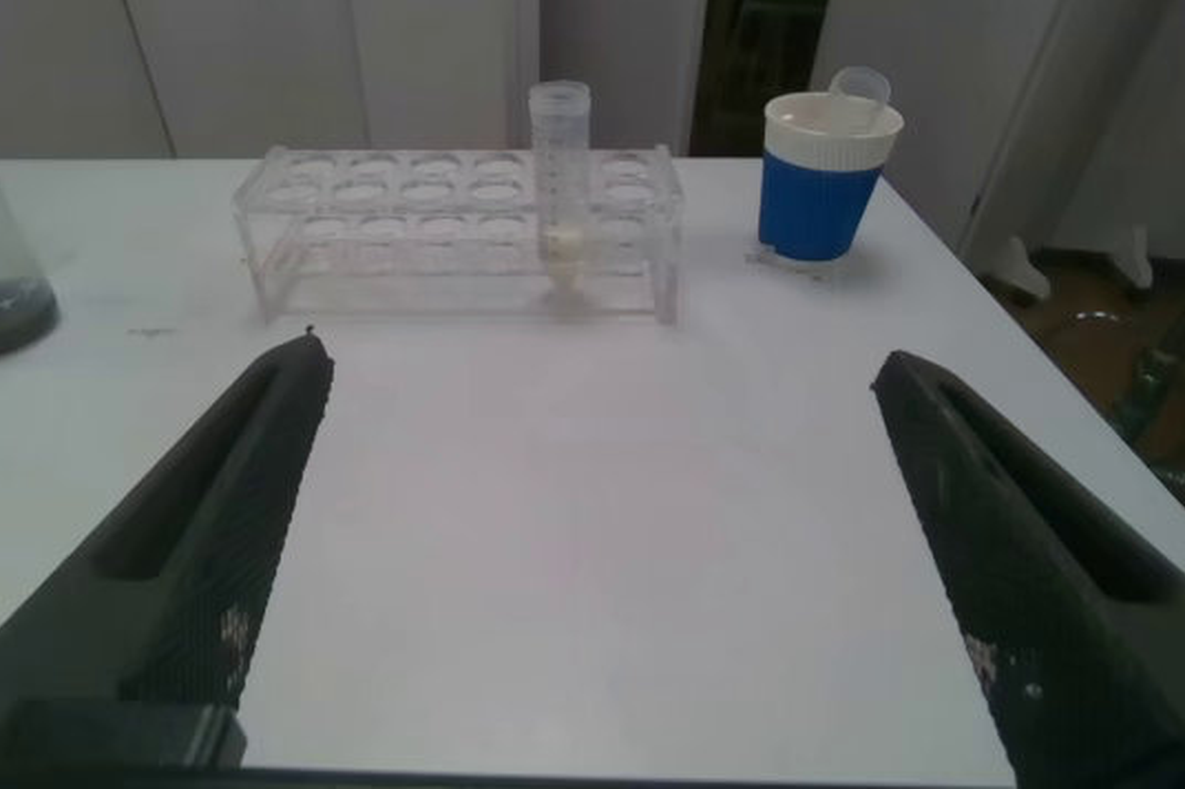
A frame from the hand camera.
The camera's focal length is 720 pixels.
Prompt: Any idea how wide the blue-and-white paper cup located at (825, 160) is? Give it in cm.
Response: approx. 6.3 cm

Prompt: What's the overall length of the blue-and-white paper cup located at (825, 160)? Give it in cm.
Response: approx. 10.0 cm

